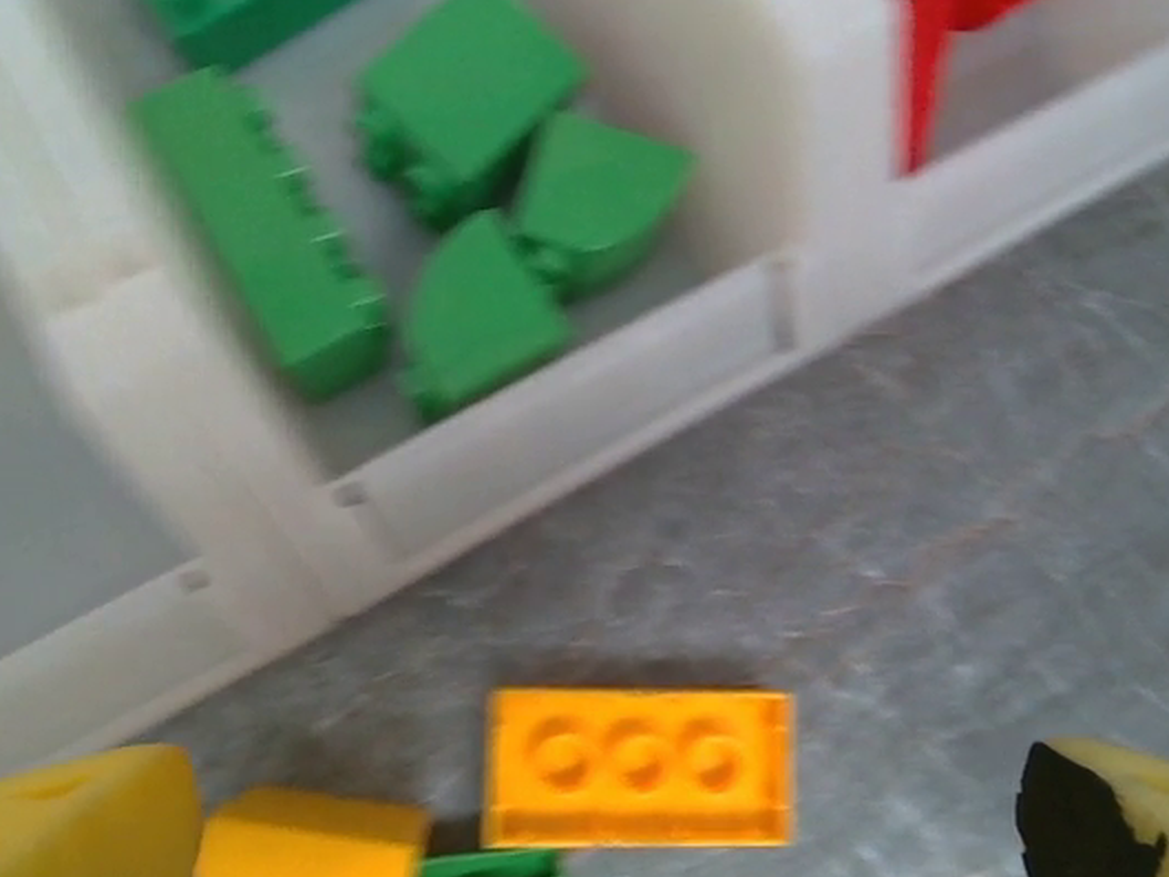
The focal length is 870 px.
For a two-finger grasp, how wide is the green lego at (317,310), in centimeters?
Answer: 2.2 centimeters
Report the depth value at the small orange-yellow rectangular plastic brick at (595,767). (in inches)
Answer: 7.1 inches
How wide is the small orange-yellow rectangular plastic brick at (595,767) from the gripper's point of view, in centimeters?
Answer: 3.1 centimeters
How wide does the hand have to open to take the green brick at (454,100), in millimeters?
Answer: 46 millimeters
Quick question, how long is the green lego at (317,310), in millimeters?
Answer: 68 millimeters
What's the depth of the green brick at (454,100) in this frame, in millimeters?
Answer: 177 millimeters
